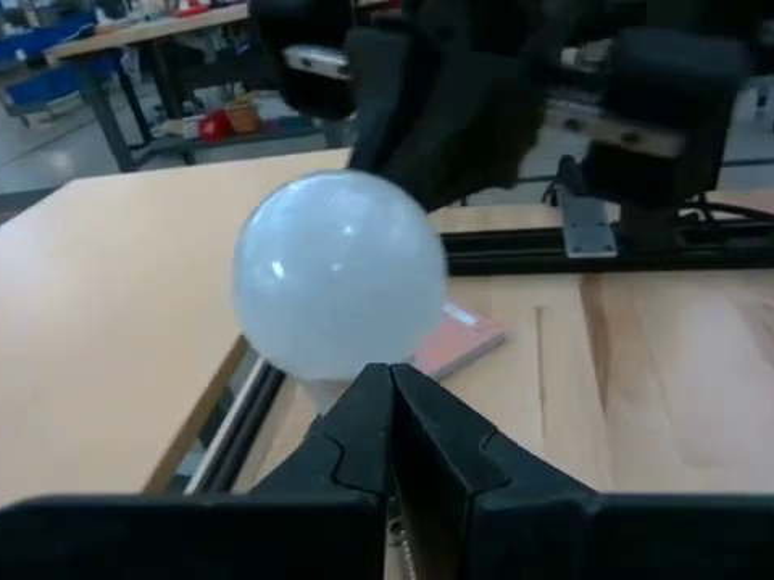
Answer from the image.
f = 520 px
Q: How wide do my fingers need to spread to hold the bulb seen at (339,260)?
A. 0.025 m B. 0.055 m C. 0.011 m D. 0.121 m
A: B. 0.055 m
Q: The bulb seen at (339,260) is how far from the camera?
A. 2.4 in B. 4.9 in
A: B. 4.9 in
